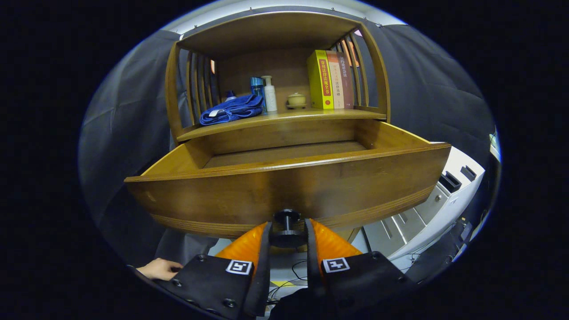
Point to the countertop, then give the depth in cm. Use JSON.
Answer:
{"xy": [284, 119], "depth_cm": 30.5}

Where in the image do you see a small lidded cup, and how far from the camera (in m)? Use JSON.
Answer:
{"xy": [296, 100], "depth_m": 0.588}

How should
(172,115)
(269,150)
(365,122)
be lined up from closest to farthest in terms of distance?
(172,115)
(365,122)
(269,150)

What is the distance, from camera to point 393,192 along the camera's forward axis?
0.528 ft

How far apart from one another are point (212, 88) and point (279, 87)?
32.8 centimetres

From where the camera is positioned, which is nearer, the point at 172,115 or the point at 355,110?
the point at 172,115

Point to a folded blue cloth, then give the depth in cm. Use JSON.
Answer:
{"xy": [232, 109], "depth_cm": 38.8}

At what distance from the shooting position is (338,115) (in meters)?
0.303

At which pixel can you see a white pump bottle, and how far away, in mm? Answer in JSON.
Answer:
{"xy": [270, 93], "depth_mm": 608}

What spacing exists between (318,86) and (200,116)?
464 mm

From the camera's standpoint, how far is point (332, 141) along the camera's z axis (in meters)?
0.484

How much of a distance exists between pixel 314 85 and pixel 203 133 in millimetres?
500

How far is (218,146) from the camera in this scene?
1.559 ft

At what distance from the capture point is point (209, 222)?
0.557 ft

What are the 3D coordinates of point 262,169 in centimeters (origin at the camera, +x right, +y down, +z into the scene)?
(-2.5, 0.4, 13.7)

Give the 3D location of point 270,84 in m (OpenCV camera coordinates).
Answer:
(-0.086, -0.456, 0.602)

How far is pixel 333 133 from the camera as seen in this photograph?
1.538ft

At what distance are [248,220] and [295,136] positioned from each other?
36.7 cm

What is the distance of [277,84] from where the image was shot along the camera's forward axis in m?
0.623

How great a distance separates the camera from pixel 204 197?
0.149 meters

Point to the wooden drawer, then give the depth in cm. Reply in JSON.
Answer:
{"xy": [289, 186], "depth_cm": 14.5}

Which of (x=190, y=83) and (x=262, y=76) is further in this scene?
(x=262, y=76)
